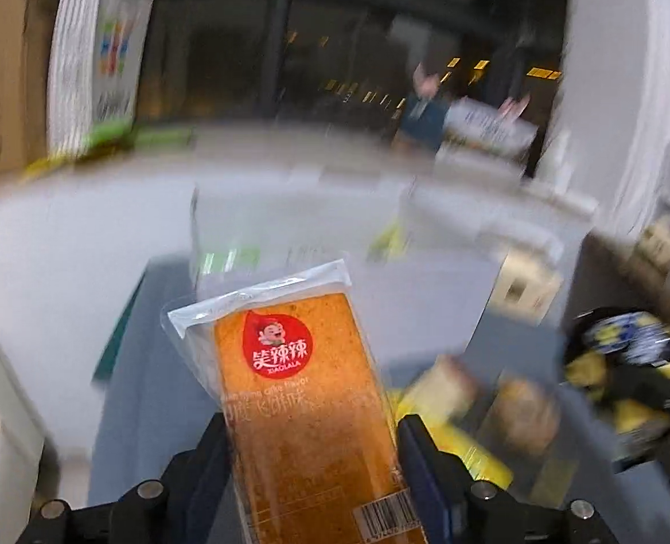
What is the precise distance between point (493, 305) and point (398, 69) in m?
0.812

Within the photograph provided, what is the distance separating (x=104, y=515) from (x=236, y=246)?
41.5cm

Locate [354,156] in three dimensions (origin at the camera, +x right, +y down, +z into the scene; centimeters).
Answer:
(3.8, -22.3, 65.2)

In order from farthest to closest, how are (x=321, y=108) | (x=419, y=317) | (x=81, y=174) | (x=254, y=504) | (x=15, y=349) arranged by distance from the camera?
(x=321, y=108) → (x=15, y=349) → (x=81, y=174) → (x=419, y=317) → (x=254, y=504)

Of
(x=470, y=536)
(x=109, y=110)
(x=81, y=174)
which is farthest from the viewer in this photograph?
(x=109, y=110)

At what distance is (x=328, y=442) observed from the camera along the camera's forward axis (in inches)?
4.29

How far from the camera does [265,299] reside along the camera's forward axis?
15.1cm

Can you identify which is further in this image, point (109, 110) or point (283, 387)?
point (109, 110)

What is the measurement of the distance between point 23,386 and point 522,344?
3.174 feet

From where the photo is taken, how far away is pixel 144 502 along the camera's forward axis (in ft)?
0.199

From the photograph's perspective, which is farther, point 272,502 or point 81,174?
point 81,174

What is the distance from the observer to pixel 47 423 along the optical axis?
23.29 inches

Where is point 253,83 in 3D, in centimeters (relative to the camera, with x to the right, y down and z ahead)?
(-21.9, -54.0, 87.9)

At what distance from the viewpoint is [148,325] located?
0.354 m

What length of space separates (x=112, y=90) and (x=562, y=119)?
3.683 ft

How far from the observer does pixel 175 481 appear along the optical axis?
0.236 ft

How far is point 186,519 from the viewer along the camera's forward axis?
0.199 ft

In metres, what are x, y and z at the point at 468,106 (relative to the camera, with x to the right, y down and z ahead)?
(0.336, -0.430, 0.780)

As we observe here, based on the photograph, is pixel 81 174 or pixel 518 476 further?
pixel 81 174

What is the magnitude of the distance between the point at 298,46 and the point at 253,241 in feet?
2.359

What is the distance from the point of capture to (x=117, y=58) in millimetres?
614

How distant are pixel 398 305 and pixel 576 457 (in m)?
0.261

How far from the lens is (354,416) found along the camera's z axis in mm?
117
